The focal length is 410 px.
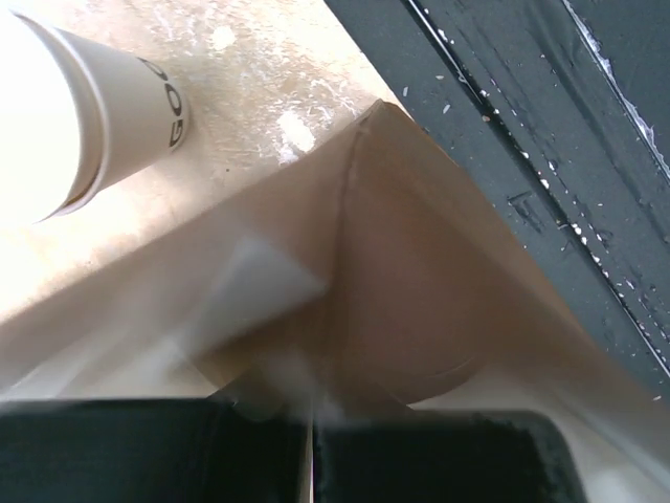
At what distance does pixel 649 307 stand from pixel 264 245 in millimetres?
282

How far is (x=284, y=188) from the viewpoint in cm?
28.6

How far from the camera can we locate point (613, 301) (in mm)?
294

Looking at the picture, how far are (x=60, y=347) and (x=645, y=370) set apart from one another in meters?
0.48

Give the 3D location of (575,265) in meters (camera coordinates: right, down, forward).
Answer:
(0.166, 0.008, 0.288)

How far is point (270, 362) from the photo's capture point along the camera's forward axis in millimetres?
97

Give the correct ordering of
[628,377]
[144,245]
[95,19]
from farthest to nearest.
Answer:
[628,377]
[144,245]
[95,19]

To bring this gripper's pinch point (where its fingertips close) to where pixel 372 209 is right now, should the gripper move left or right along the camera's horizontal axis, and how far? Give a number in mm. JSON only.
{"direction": "right", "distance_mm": 29}

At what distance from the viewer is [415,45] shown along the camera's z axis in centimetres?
24.8

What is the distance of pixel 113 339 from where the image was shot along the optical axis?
0.34m

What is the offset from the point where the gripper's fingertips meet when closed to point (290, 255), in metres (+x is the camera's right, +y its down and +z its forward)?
(-0.029, -0.024, 0.151)

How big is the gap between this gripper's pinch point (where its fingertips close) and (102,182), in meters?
0.12

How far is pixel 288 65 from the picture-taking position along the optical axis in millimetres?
258

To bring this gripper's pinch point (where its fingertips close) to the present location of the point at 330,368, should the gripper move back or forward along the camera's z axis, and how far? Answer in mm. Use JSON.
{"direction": "back", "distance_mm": 55}

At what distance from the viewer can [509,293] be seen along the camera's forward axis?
12.54 inches

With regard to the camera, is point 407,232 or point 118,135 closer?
point 118,135

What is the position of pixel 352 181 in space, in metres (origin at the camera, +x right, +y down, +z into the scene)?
(0.007, -0.050, 0.280)

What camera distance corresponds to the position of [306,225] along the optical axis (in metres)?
0.29

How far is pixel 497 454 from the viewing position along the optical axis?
0.03 m

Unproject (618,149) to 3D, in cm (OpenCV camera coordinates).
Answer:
(17.2, -6.6, 25.2)

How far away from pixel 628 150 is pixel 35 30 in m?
0.31

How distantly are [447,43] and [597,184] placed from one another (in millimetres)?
132

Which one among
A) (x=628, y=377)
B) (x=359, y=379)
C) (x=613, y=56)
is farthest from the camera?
(x=628, y=377)

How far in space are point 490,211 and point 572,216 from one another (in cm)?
5.4

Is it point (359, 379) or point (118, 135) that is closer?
point (359, 379)

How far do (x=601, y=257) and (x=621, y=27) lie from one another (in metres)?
0.14
